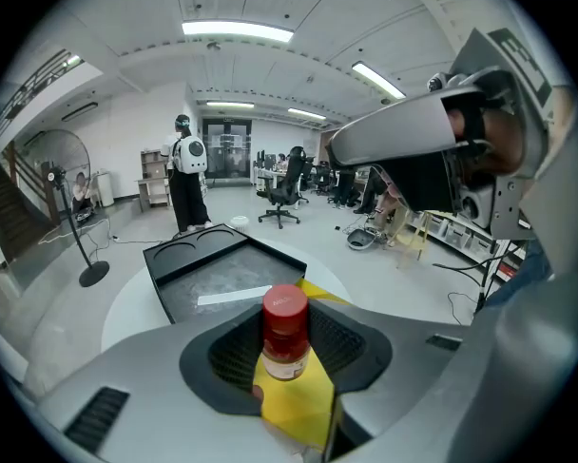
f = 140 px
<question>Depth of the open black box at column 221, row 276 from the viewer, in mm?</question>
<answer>219 mm.</answer>
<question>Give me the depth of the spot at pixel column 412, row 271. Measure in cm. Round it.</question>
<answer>144 cm.</answer>
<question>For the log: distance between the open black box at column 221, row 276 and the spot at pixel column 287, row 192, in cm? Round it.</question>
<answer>193 cm.</answer>
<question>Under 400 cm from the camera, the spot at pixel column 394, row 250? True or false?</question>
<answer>True.</answer>
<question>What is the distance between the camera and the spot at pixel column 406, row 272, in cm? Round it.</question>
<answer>142 cm.</answer>
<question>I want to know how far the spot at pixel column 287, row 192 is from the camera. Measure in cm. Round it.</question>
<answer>203 cm.</answer>
